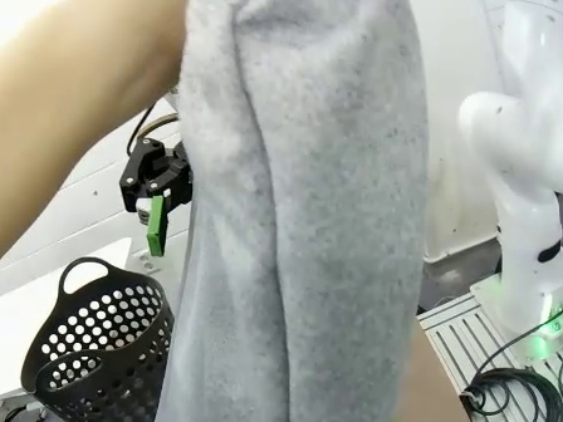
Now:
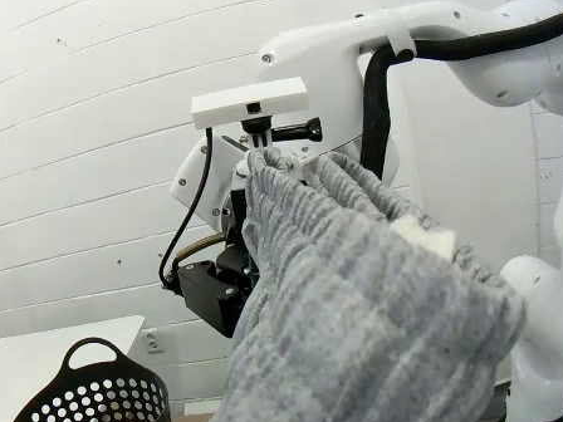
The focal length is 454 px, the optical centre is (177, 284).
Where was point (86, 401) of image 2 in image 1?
[90, 321]
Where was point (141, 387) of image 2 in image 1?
[138, 294]
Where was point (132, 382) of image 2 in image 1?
[129, 291]
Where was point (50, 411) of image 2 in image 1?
[58, 339]
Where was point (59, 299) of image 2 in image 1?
[47, 245]
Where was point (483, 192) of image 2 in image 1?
[438, 50]
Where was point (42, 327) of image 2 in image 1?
[37, 276]
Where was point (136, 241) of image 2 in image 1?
[107, 169]
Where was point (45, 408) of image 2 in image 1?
[53, 338]
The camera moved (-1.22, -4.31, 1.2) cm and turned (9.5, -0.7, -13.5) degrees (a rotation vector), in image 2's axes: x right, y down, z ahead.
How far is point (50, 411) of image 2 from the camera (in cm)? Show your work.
In image 1: (58, 339)
Lens distortion: too large to triangulate
Estimated depth ≈ 67.4 cm
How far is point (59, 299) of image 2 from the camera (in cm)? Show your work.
In image 1: (47, 245)
Lens distortion: small
Without the rotation = (47, 245) rotated by (-9.5, 0.7, 13.5) degrees = (57, 291)
Disparity in y = 291 - 299 = -8 px, too small to triangulate
Estimated depth ≈ 187.4 cm
